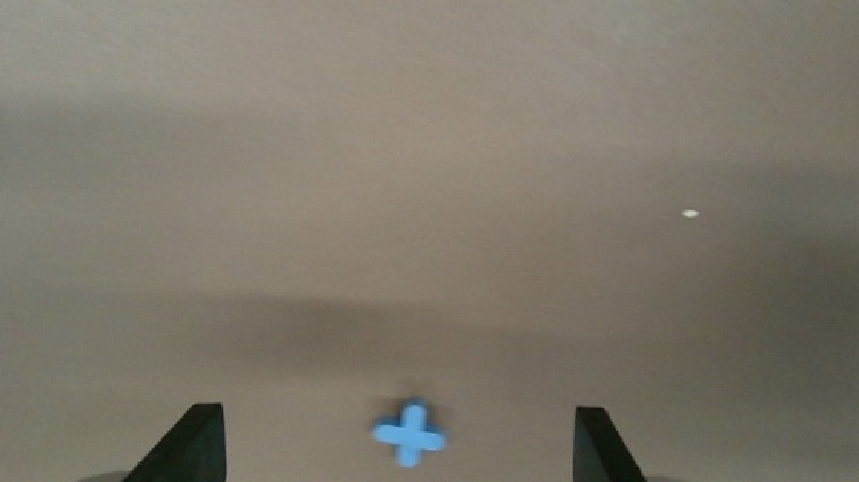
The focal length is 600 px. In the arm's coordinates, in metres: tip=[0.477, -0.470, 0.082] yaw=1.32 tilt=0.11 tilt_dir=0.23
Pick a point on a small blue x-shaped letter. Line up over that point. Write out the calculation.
Small blue x-shaped letter: at (417, 438)
Where the gripper would land: (401, 322)
Error right in the image ≈ 0.006 m
Error up in the image ≈ -0.051 m
Image right, in the arm's axes = (cos(yaw), sin(yaw)) = (cos(1.32), sin(1.32)) = (0.248, 0.969)
Image up, in the arm's axes = (-sin(yaw), cos(yaw)) = (-0.969, 0.248)
Move = error right × image right + error up × image up = 0.006 × (0.248, 0.969) + (-0.051) × (-0.969, 0.248) = (0.051, -0.007) m
New position = tip + move = (0.477, -0.470) + (0.051, -0.007) = (0.528, -0.477) m
Distance to move = √(0.051² + (-0.007)²) = 0.051 m
Already lined up (within 0.02 m)? 0.051 ≥ 0.02, so no
